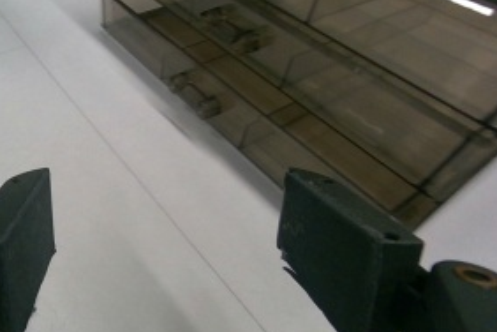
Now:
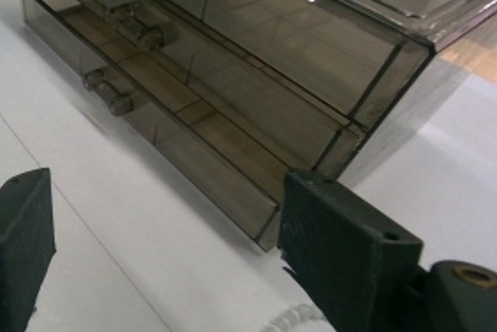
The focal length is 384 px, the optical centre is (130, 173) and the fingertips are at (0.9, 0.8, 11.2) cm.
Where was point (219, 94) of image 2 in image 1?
[316, 97]
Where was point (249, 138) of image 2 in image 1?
[348, 142]
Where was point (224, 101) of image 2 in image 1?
[321, 104]
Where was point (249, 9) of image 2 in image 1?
[364, 10]
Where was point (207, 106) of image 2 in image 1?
[301, 109]
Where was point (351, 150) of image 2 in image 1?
[484, 157]
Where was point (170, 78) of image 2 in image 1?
[261, 81]
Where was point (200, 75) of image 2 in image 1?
[297, 77]
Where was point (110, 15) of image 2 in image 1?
[200, 18]
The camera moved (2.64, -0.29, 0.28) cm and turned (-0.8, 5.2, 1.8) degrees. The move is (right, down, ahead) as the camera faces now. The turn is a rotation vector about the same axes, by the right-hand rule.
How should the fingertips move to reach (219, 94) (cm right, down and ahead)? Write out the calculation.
Same point in image 1: (316, 97)
Lens distortion: small
Corrected for the turn = (316, 97) rotated by (0.8, -5.2, -1.8) degrees = (273, 89)
Parallax in x = 273 - 219 = 54 px
Pixels from centre = 273 - 130 = 143 px
Depth = (focal length * move right - pixels from centre * move ahead) / parallax = (384 * 2.64 - 143 * 0.28) / 54 = (1013.76 - 40.04) / 54 = 973.72 / 54 = 18.0 cm
Right of the camera = (x - centre x) * depth / focal length = (219 - 130) * 18.0 / 384 = 4.2 cm
Down from the camera = (y - centre y) * depth / focal length = (94 - 173) * 18.0 / 384 = -3.7 cm
From the fingertips = (right, down, depth) - fingertips = (4.2, -3.7, 18.0) - (0.9, 0.8, 11.2) = (3.3, -4.5, 6.8) cm
Between the fingers? no
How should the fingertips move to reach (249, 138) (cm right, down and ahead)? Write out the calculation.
Same point in image 1: (348, 142)
Lens distortion: small
Corrected for the turn = (348, 142) rotated by (0.8, -5.2, -1.8) degrees = (303, 132)
Parallax in x = 303 - 249 = 54 px
Pixels from centre = 303 - 130 = 173 px
Depth = (focal length * move right - pixels from centre * move ahead) / parallax = (384 * 2.64 - 173 * 0.28) / 54 = (1013.76 - 48.44) / 54 = 965.32 / 54 = 17.9 cm
Right of the camera = (x - centre x) * depth / focal length = (249 - 130) * 17.9 / 384 = 5.5 cm
Down from the camera = (y - centre y) * depth / focal length = (138 - 173) * 17.9 / 384 = -1.6 cm
From the fingertips = (right, down, depth) - fingertips = (5.5, -1.6, 17.9) - (0.9, 0.8, 11.2) = (4.6, -2.4, 6.7) cm
Between the fingers? no
